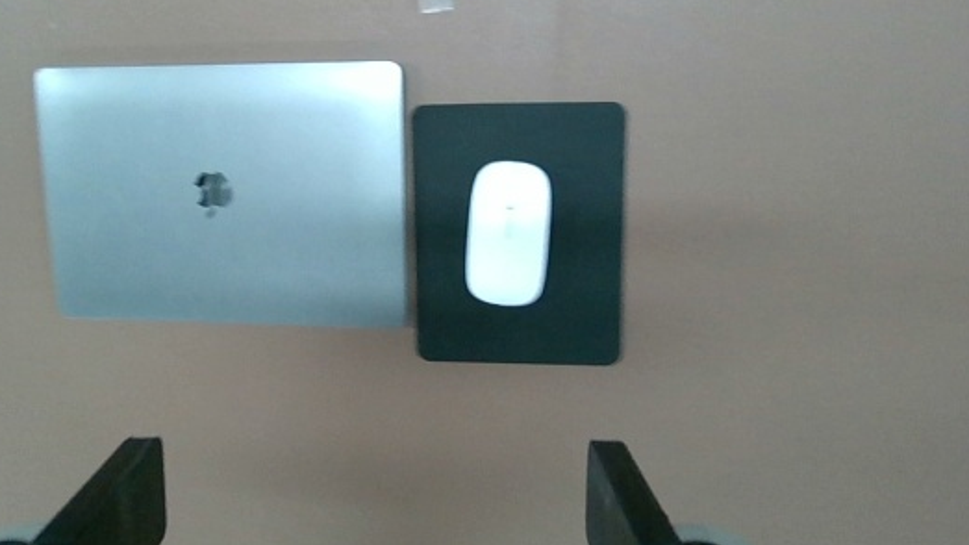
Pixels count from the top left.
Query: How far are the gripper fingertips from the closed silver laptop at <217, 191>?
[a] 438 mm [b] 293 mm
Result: [a] 438 mm
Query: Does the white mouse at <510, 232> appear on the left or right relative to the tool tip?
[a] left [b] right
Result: [b] right
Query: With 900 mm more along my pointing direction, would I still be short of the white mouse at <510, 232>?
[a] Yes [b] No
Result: [b] No
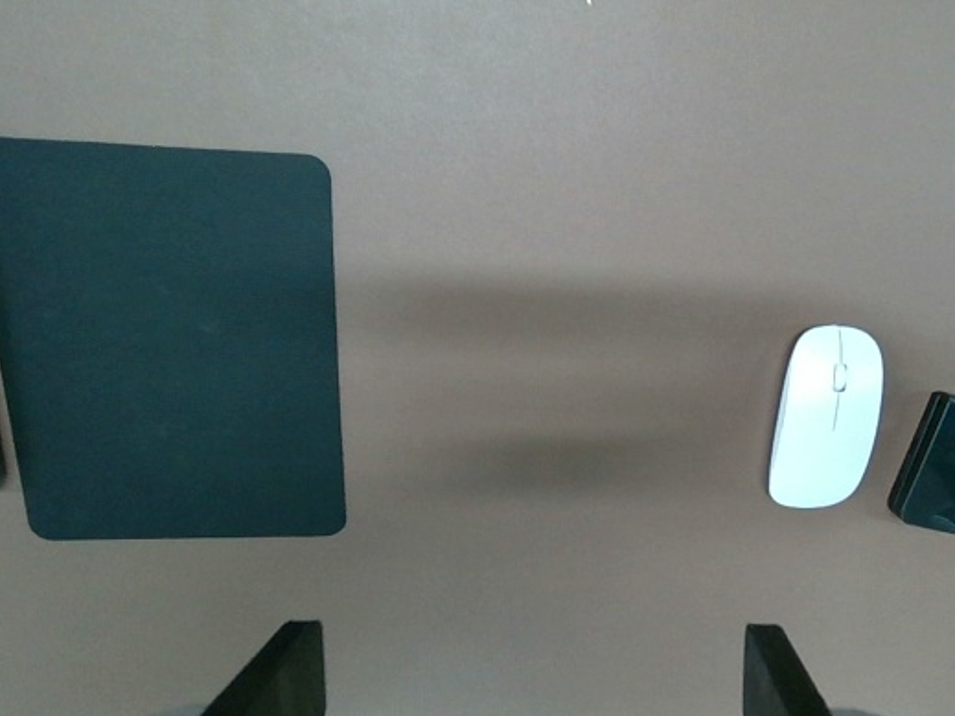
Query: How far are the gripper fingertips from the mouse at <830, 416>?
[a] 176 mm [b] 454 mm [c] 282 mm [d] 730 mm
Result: [c] 282 mm
